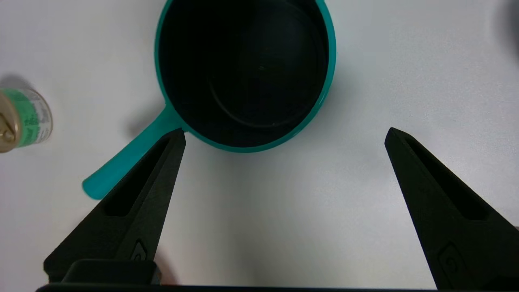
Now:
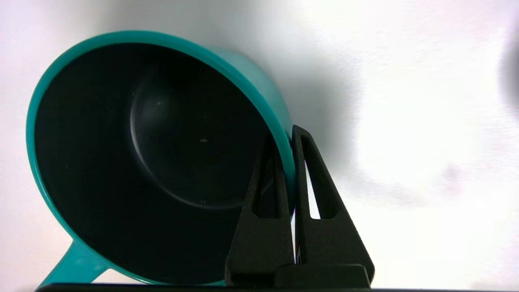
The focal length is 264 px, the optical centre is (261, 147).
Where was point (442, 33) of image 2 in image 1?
out of view
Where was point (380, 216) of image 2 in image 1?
hidden
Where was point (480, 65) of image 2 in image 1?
[479, 19]
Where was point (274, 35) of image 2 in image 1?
out of view
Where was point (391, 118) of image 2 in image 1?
[407, 63]
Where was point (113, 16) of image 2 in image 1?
out of view
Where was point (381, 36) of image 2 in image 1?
out of view
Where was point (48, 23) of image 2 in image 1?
out of view
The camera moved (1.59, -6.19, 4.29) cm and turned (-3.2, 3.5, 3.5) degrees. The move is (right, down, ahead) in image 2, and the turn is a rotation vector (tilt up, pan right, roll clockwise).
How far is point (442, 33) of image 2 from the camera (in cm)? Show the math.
In image 1: out of view, so can't triangulate
Estimated depth ≈ 13.5 cm
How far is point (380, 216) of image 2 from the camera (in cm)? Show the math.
In image 1: hidden, so can't triangulate
Estimated depth ≈ 16.7 cm
